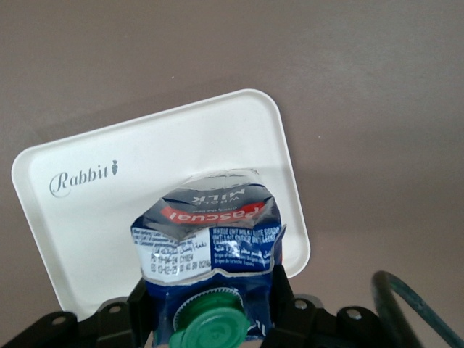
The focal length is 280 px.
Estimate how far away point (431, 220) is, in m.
0.33
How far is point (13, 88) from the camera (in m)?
0.30
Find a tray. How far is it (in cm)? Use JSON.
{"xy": [144, 188], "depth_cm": 31.3}
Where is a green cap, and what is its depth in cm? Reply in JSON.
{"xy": [214, 330], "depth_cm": 11.6}
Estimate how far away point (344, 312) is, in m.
0.11
